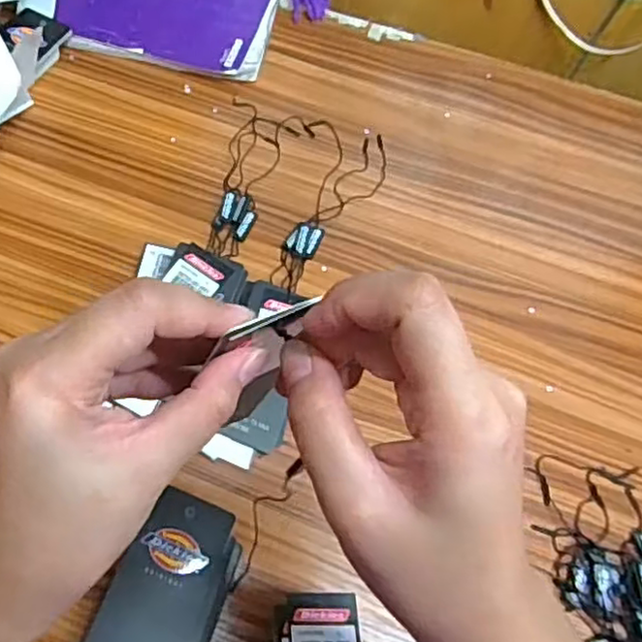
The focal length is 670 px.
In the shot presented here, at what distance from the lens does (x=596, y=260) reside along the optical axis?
54.7cm

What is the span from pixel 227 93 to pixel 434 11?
0.703 ft

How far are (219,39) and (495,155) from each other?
0.822 feet

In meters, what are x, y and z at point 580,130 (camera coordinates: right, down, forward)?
(0.212, -0.165, 0.615)

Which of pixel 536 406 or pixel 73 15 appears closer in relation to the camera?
pixel 536 406

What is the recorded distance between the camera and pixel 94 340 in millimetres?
178

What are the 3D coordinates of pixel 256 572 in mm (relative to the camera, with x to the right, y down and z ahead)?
(-40, 142, 394)

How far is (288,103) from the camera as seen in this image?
0.56 meters

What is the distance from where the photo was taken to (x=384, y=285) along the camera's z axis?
18.8 cm

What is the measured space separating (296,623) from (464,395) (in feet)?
0.78

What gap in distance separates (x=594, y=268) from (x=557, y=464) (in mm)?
158

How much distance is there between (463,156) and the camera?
22.61 inches

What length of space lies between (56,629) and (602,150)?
546 millimetres

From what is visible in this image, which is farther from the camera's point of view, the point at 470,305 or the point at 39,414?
the point at 470,305

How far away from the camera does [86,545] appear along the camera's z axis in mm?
197

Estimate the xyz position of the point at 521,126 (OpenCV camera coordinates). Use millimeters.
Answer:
(162, -167, 602)

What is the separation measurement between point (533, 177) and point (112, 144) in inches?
13.37

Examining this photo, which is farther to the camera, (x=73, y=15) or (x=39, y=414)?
(x=73, y=15)

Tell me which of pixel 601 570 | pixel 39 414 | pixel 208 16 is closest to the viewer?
pixel 39 414

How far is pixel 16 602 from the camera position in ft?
0.65

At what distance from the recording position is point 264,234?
0.50 m

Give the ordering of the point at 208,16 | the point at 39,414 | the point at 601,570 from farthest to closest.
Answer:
1. the point at 208,16
2. the point at 601,570
3. the point at 39,414

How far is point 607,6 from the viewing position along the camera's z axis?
596 mm
